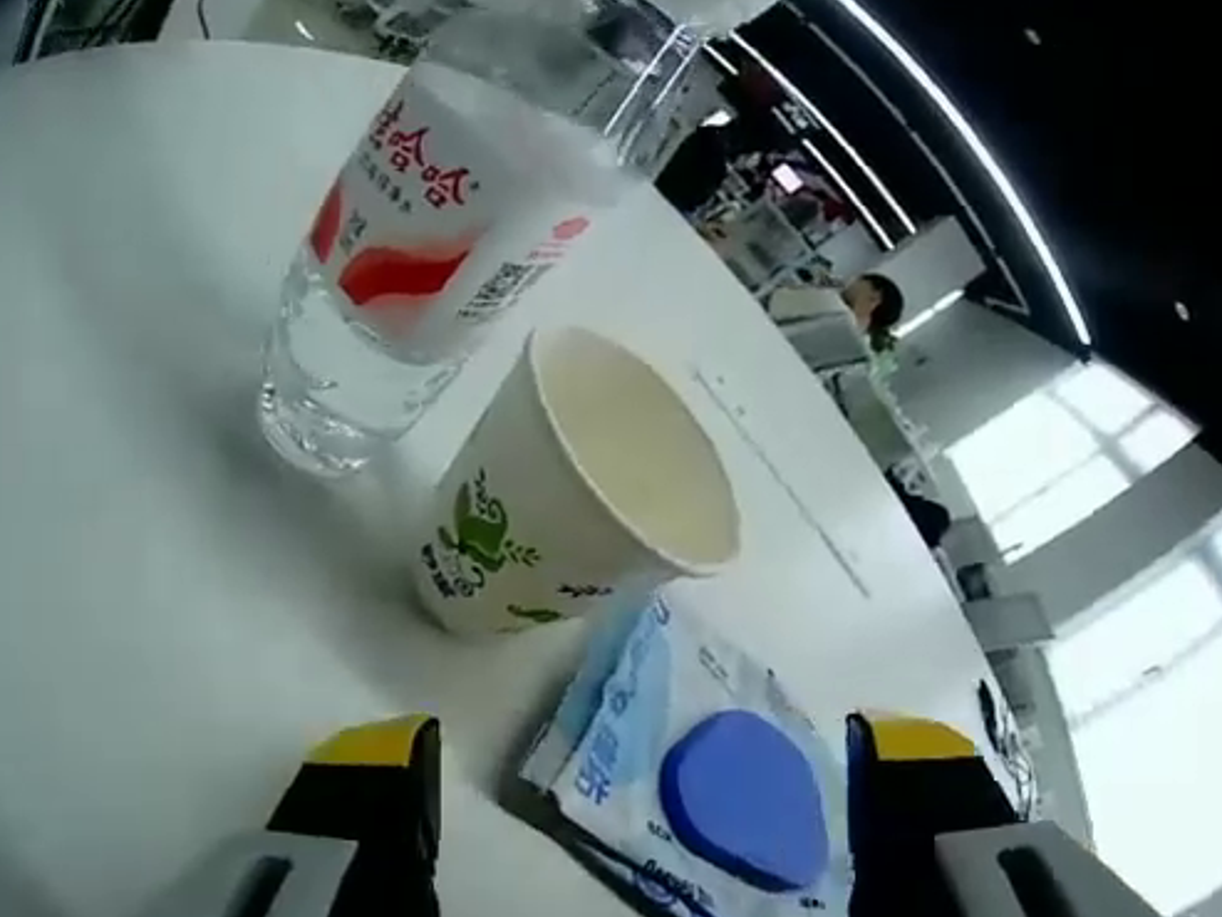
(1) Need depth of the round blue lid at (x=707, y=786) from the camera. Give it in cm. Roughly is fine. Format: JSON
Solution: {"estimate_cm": 18}
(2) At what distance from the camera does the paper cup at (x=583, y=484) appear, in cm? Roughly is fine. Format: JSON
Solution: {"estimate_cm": 10}
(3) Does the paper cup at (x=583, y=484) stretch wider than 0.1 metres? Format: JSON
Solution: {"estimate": false}
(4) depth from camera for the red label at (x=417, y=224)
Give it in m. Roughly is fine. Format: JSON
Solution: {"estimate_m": 0.09}
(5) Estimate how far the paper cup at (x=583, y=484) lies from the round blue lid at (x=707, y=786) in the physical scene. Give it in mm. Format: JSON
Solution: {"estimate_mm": 141}
